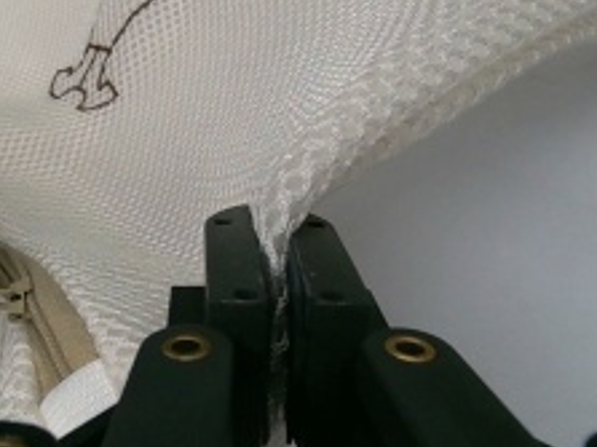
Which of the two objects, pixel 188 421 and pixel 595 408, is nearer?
pixel 188 421

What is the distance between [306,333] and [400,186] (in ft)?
0.409

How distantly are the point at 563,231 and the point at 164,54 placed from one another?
150mm

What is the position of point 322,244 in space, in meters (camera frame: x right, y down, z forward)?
(0.004, 0.004, 0.096)

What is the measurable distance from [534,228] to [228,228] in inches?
4.48

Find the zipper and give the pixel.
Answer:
(28, 317)

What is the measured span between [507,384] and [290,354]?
92mm

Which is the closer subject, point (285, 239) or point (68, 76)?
point (285, 239)

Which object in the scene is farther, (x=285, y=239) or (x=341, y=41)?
(x=341, y=41)

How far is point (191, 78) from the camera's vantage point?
0.217 metres

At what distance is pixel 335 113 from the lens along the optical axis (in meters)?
0.116

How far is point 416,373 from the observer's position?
0.067 metres

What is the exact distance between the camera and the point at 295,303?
0.086 m

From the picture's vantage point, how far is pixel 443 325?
0.549ft

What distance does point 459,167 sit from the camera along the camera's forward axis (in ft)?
0.651

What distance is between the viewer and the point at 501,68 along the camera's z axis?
12.0cm

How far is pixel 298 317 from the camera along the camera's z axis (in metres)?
0.083

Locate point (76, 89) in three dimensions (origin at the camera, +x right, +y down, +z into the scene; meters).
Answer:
(-0.091, -0.055, 0.229)
